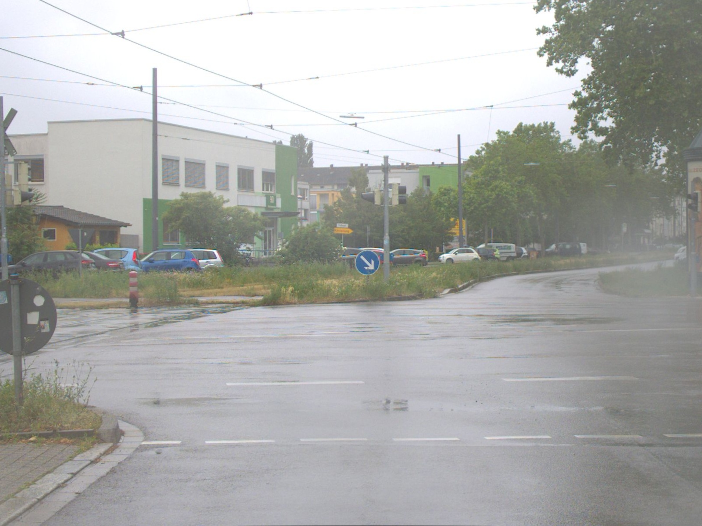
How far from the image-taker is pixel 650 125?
55721 millimetres

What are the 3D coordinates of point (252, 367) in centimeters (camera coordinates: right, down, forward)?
(-116, 122, 1758)

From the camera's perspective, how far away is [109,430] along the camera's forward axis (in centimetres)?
1103

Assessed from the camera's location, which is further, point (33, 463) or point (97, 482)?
point (33, 463)

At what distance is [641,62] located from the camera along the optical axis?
49695 mm

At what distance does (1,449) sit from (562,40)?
154 feet

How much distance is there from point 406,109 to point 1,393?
25.3 metres

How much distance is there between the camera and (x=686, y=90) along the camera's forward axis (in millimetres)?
48885

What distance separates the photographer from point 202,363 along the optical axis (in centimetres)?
1813

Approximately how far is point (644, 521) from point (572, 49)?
152ft

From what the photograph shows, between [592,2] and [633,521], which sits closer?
[633,521]

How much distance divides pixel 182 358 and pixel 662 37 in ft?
113

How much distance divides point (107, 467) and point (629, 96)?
43834mm

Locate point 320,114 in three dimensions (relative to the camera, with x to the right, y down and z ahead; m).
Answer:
(-0.72, -3.54, 35.96)

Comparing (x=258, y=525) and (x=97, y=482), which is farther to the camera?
(x=97, y=482)

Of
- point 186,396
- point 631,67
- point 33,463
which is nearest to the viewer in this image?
point 33,463

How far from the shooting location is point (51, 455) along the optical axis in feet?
33.5

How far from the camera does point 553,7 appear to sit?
180 ft

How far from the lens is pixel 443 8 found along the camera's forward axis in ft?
117

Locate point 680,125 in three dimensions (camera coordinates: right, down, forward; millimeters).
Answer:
(12931, -5357, 58935)

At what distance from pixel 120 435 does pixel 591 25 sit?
44.7 metres

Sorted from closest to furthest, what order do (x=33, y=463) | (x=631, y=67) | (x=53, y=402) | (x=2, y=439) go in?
(x=33, y=463) → (x=2, y=439) → (x=53, y=402) → (x=631, y=67)

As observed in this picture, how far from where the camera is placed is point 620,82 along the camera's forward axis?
52.3 metres
